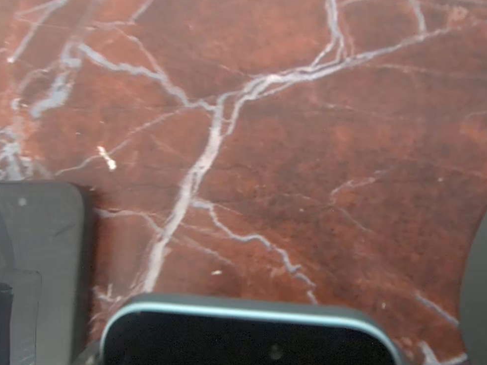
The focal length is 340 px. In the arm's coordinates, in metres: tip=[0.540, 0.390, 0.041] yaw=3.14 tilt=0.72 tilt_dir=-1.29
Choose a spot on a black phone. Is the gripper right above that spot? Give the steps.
Black phone: pixel (4, 312)
Going straight down, the gripper lands at: (234, 354)
Offset right in the picture ≈ -0.094 m
Offset up in the picture ≈ 0.005 m
Picture right, in the arm's axes = (cos(yaw), sin(yaw)) = (cos(3.14), sin(3.14)) = (-1.000, 0.002)
Picture up, in the arm's axes = (-sin(yaw), cos(yaw)) = (-0.002, -1.000)
Move = offset right * picture right + offset up * picture up = -0.094 * (-1.000, 0.002) + 0.005 * (-0.002, -1.000) = (0.094, -0.005) m
New position = tip + move = (0.540, 0.390) + (0.094, -0.005) = (0.634, 0.385) m
Length of the move = sqrt(0.094^2 + (-0.005)^2) = 0.094 m
Lined up (within 0.02 m)? 0.094 >= 0.02, so no
